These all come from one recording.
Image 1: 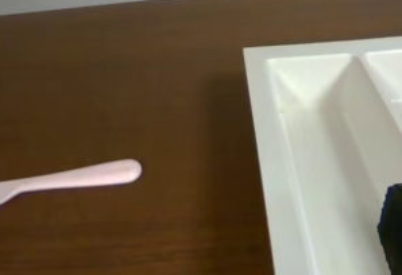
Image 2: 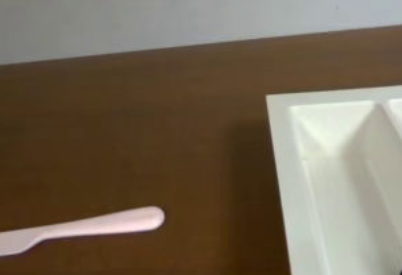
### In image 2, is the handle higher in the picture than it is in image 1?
no

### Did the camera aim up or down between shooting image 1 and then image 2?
up

